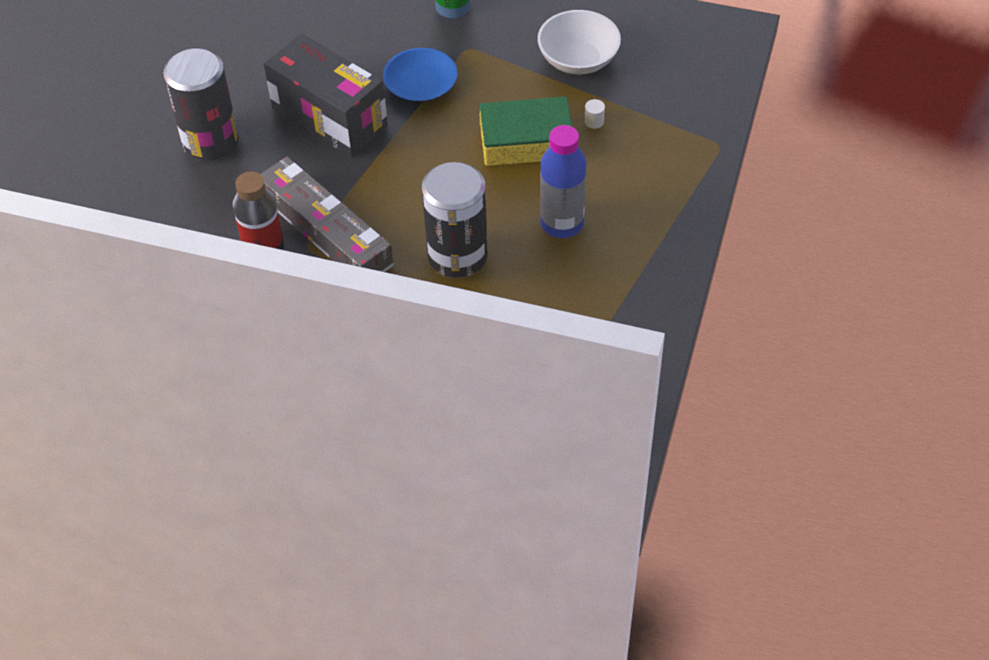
Could you tell me how far apart the box at (325, 219) and the cap at (594, 113) really are, in cm? Round it. 34 cm
How much distance separates the camera from the box at (325, 219), in cm? Round it. Somewhere near 172 cm.
What's the distance between the bottle at (256, 212) and the surface at (279, 187), in cm? Round it. 8 cm
How far is the surface at (568, 31) to the surface at (468, 85), in cm? Round it. It comes to 14 cm.
Estimate how far from the lens the cap at (594, 113) is. In cm, please. Round it. 182 cm.
